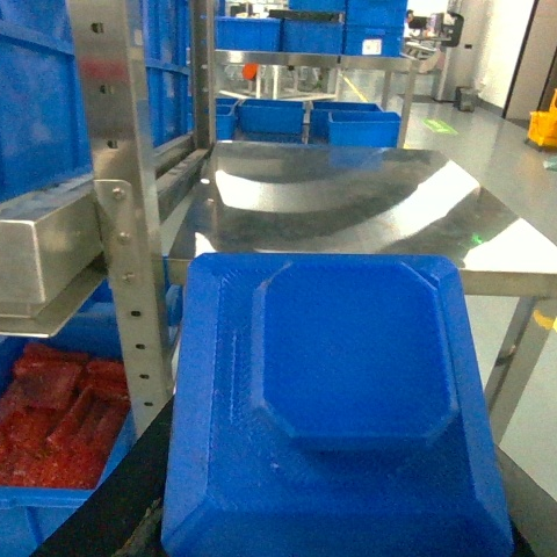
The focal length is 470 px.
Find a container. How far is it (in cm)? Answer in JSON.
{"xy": [332, 435], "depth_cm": 5.9}
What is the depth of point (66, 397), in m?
0.90
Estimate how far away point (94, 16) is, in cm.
39.6
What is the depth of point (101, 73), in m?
0.42
